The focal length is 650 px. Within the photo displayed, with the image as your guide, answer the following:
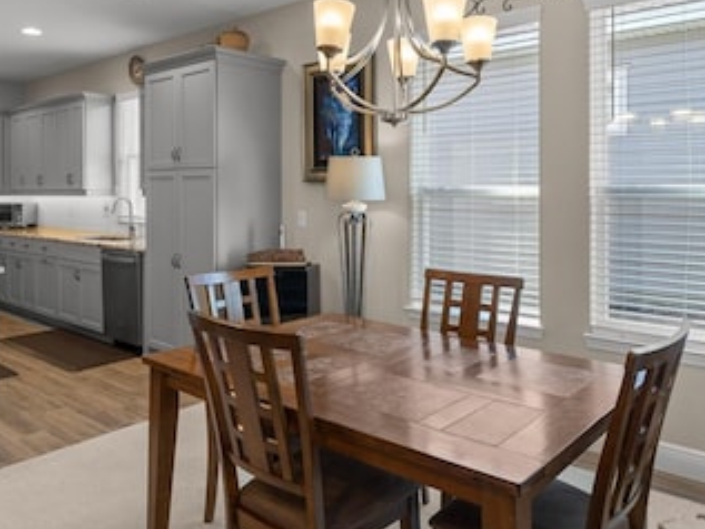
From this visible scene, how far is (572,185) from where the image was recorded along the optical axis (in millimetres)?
3306

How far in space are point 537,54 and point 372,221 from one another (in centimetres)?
147

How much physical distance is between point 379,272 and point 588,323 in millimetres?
1368

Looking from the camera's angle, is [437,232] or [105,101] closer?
[437,232]

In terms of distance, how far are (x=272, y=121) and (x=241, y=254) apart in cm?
101

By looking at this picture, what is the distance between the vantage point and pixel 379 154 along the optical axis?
13.6ft

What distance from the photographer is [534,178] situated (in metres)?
3.48

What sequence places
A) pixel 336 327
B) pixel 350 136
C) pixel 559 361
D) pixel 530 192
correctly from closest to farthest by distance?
pixel 559 361 → pixel 336 327 → pixel 530 192 → pixel 350 136

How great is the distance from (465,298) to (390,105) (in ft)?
5.82

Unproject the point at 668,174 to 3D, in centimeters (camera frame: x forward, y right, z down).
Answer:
(305, 150, -44)

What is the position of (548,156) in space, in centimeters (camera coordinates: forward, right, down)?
(338, 103, -58)

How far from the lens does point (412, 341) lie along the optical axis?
8.69 ft

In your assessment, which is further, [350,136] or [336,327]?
[350,136]

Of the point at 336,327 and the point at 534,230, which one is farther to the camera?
the point at 534,230

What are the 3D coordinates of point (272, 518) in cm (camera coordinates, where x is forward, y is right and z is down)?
(193, -23, 71)

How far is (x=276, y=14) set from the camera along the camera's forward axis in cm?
468

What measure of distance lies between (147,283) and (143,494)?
7.72 ft

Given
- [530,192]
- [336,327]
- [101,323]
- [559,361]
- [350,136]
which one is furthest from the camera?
[101,323]

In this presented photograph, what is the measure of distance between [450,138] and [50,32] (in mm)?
3768

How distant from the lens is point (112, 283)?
5474 millimetres

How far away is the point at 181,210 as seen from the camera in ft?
15.6

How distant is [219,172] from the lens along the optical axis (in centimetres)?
445

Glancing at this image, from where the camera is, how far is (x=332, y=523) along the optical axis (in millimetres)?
1868
